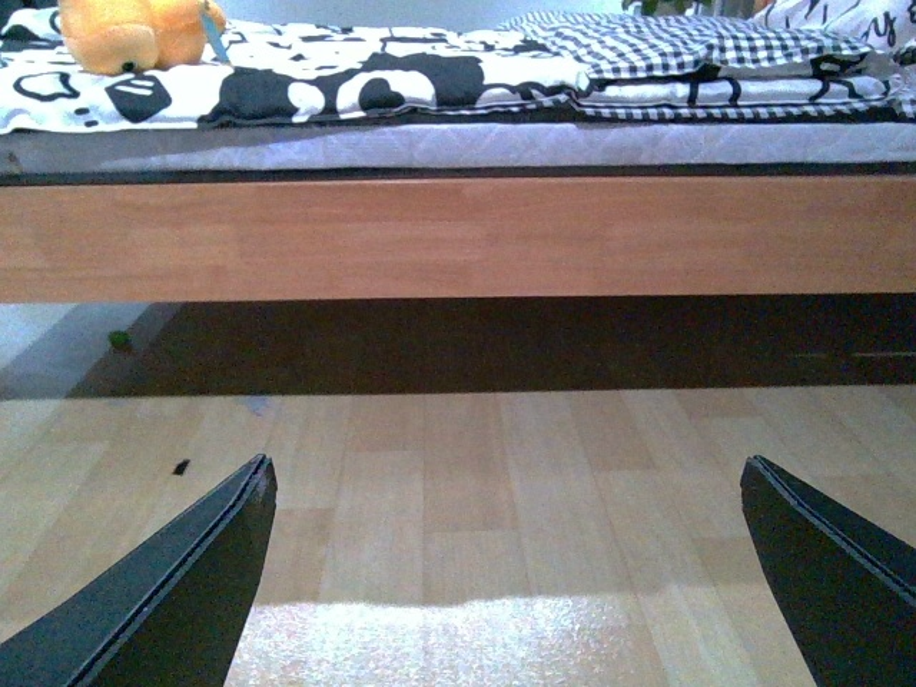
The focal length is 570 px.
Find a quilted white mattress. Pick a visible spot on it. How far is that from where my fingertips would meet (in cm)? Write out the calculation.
Where the fingertips would meet: at (502, 477), depth ≈ 10.0 cm
Quilted white mattress: at (405, 146), depth ≈ 74.7 cm
Forward = object depth - fingertip depth = 74.7 - 10.0 = 64.7 cm
Right of the fingertips ≈ -7.6 cm
Down from the fingertips ≈ -28.9 cm
Straight-line distance = √(forward² + right² + down²) = √(64.7² + (-7.6)² + (-28.9)²) = 71.3 cm
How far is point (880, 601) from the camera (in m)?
0.072
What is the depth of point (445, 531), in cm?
78.8
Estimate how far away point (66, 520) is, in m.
0.808
